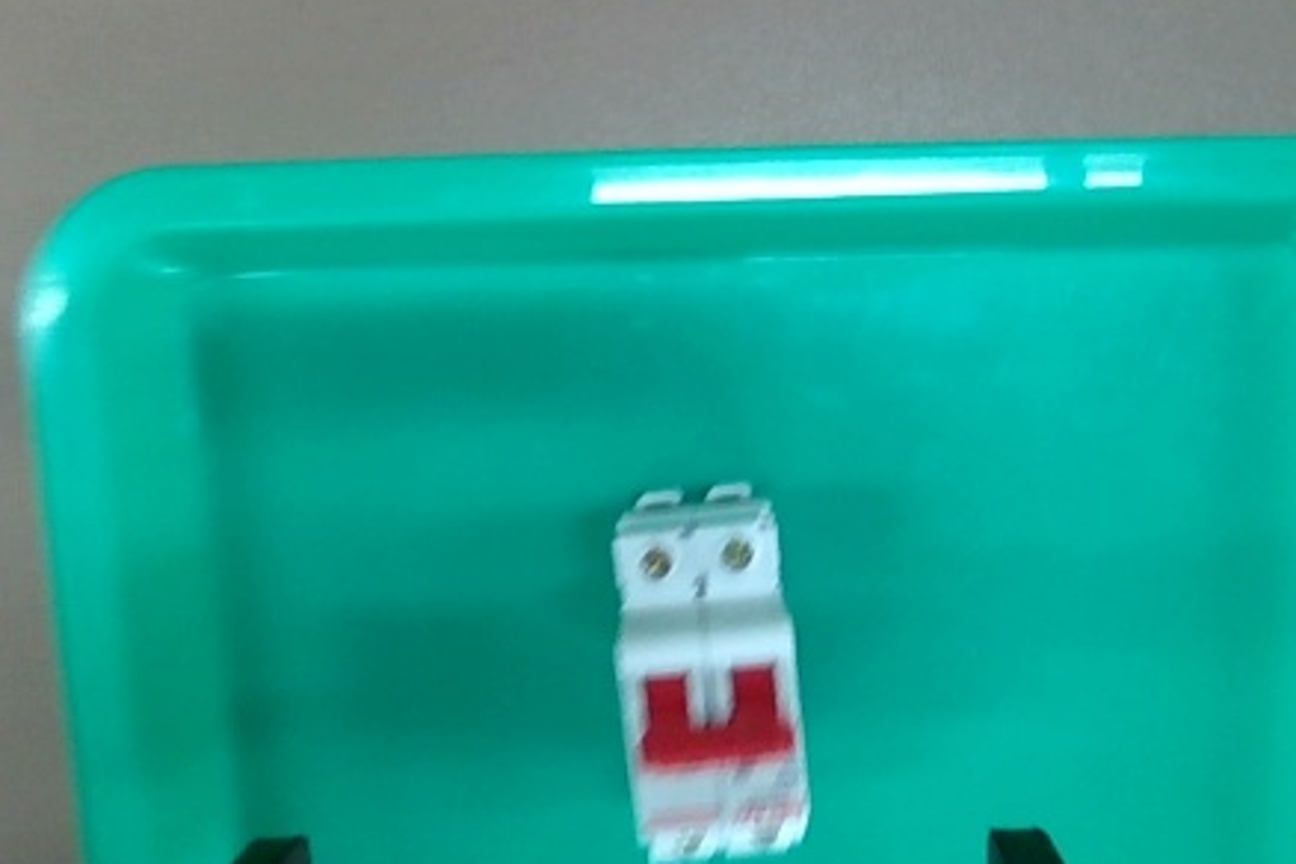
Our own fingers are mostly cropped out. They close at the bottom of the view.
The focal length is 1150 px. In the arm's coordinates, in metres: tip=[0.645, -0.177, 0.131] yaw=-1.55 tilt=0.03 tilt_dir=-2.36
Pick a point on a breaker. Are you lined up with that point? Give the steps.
Breaker: pixel (708, 652)
Where the gripper would land: (664, 678)
Gap right in the picture ≈ 0.009 m
Gap up in the picture ≈ 0.006 m
Picture right, in the arm's axes = (cos(yaw), sin(yaw)) = (cos(-1.55), sin(-1.55)) = (0.021, -1.000)
Picture up, in the arm's axes = (-sin(yaw), cos(yaw)) = (1.000, 0.021)
Move = gap right × picture right + gap up × picture up = 0.009 × (0.021, -1.000) + 0.006 × (1.000, 0.021) = (0.006, -0.009) m
Target = tip + move = (0.645, -0.177) + (0.006, -0.009) = (0.651, -0.186) m
Length of the move = √(0.006² + (-0.009)²) = 0.011 m
Lined up (within 0.02 m)? 0.011 < 0.02, so yes
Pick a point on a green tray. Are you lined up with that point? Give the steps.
Green tray: pixel (1096, 418)
Where the gripper would land: (664, 678)
Gap right in the picture ≈ 0.109 m
Gap up in the picture ≈ 0.046 m
Picture right, in the arm's axes = (cos(yaw), sin(yaw)) = (cos(-1.55), sin(-1.55)) = (0.021, -1.000)
Picture up, in the arm's axes = (-sin(yaw), cos(yaw)) = (1.000, 0.021)
Move = gap right × picture right + gap up × picture up = 0.109 × (0.021, -1.000) + 0.046 × (1.000, 0.021) = (0.048, -0.108) m
Target = tip + move = (0.645, -0.177) + (0.048, -0.108) = (0.693, -0.285) m
Length of the move = √(0.048² + (-0.108)²) = 0.118 m
Lined up (within 0.02 m)? 0.118 ≥ 0.02, so no
